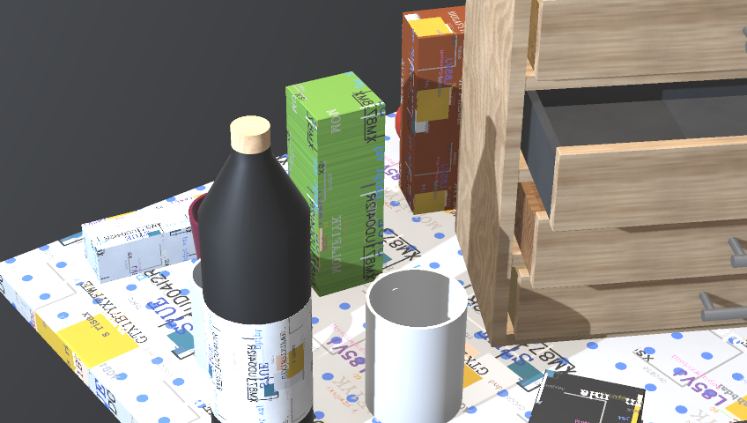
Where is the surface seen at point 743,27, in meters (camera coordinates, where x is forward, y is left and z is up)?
(1.233, -0.305, 0.151)

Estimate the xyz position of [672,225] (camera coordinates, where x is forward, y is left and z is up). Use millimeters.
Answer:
(1283, -257, -12)

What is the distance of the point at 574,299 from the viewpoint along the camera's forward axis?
1.37m

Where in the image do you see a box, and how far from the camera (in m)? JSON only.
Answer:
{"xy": [339, 176], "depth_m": 1.398}

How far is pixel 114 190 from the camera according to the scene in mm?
1682

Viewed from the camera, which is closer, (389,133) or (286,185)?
(286,185)

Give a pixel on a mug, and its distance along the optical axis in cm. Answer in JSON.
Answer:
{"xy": [415, 356], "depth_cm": 126.0}

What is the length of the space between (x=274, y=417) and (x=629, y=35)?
1.405ft

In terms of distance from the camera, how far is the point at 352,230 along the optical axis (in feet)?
4.72

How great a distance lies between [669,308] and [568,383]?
0.38 metres

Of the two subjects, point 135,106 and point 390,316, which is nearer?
point 390,316

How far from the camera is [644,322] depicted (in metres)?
1.40

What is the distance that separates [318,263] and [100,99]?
0.34 metres

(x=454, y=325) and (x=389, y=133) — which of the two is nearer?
(x=454, y=325)

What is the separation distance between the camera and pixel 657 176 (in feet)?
3.93

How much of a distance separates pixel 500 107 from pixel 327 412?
309 mm

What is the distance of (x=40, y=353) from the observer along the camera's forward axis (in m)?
1.72

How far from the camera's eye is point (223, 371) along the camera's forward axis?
121.8cm

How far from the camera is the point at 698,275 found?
1.32 m
